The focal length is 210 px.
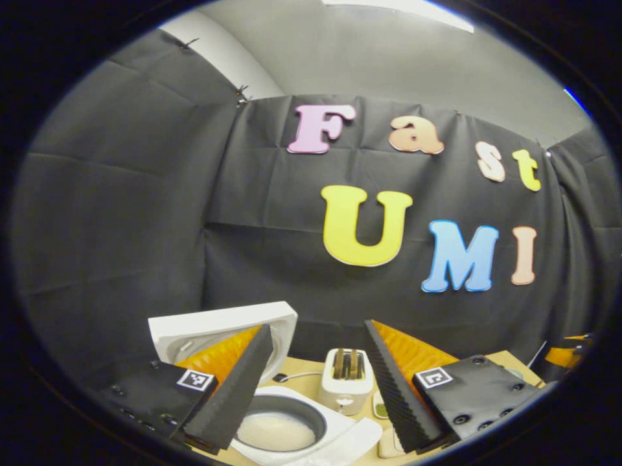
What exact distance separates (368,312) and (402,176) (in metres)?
0.674

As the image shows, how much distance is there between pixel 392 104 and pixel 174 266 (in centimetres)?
139.3

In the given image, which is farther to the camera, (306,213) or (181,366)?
(306,213)

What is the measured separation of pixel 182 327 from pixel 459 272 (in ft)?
3.146

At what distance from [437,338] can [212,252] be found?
114.7 cm

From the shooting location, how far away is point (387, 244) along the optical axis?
31.01 inches

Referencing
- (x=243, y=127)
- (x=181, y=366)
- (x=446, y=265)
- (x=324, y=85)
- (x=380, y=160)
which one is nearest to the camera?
(x=181, y=366)

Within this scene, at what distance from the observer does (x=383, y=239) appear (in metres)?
0.792

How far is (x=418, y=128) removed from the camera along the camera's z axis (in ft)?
2.643

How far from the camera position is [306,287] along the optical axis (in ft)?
2.701

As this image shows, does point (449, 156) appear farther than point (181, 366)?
Yes

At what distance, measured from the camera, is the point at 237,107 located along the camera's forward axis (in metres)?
0.969

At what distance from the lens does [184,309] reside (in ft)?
2.425

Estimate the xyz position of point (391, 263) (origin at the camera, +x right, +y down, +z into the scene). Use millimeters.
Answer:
(324, 139, 778)

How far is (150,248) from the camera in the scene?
0.608 metres

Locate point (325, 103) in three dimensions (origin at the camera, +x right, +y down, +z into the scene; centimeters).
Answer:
(7.6, -80.4, 91.8)

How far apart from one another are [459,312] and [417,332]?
222mm

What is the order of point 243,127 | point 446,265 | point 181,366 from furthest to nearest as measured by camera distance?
point 243,127 > point 446,265 > point 181,366

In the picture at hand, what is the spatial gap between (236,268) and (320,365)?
0.612 metres

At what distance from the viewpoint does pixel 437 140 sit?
780mm

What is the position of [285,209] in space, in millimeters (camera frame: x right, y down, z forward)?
(-108, -114, 865)

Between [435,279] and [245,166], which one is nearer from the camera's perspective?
[435,279]

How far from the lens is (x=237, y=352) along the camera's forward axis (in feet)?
0.323
